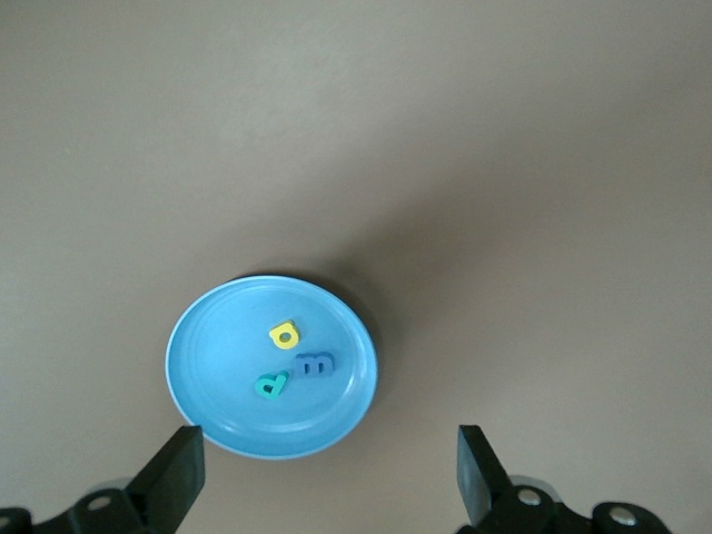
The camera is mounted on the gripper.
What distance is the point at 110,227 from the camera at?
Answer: I'd estimate 379 millimeters.
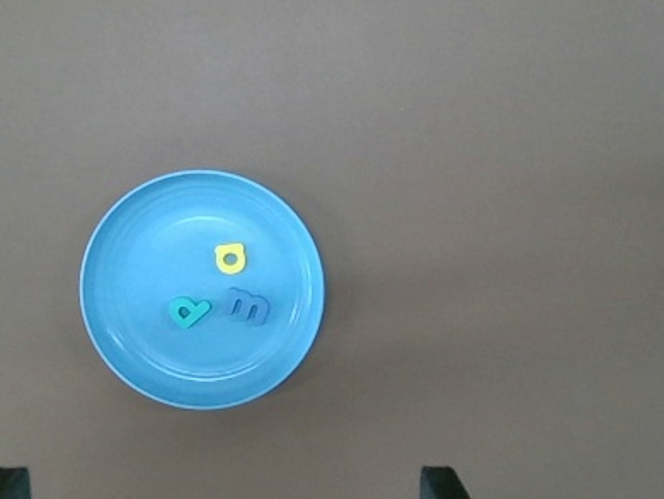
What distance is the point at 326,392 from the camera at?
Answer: I'd estimate 574 millimeters.
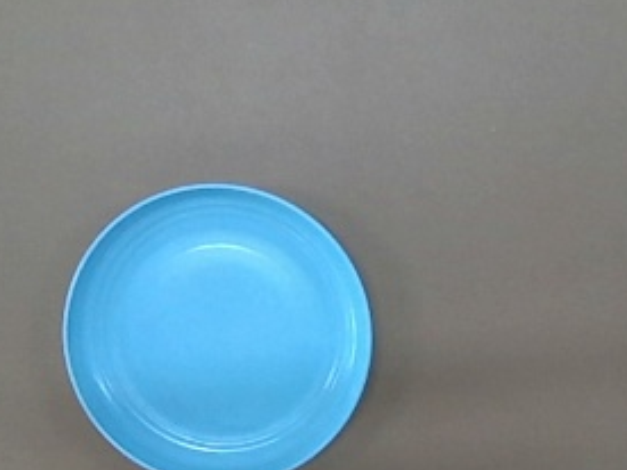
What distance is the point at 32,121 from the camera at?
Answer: I'd estimate 574 millimeters.
